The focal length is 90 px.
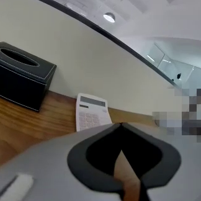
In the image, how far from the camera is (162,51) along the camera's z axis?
2885 mm

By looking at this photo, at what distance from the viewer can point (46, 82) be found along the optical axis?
7.88 inches

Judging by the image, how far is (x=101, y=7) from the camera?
2902 mm

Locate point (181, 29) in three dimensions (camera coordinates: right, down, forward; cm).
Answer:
(201.8, -173.4, 132.7)

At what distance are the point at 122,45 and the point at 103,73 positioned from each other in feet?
0.41

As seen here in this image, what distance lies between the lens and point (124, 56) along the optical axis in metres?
0.32

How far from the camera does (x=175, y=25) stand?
1.45m

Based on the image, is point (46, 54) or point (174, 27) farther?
point (174, 27)

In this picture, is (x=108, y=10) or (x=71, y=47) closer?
(x=71, y=47)

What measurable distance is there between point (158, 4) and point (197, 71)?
288.8 cm

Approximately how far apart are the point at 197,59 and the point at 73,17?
4.01 meters

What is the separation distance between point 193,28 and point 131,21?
2.81 metres

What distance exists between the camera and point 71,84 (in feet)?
1.11

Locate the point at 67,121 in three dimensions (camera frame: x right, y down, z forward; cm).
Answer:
(-9.1, 5.8, 26.6)

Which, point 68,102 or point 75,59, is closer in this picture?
point 75,59

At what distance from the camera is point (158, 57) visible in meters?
3.10

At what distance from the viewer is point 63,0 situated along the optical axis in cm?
278.9
